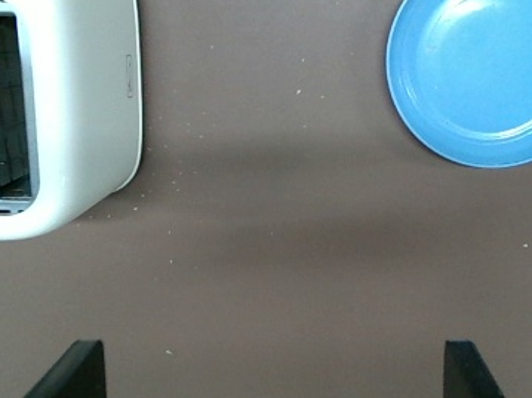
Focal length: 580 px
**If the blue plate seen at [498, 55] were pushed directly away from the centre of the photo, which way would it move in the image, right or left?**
right

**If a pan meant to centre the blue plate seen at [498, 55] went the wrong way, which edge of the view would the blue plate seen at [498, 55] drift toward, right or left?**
right

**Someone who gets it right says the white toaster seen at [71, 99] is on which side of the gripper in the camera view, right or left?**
left

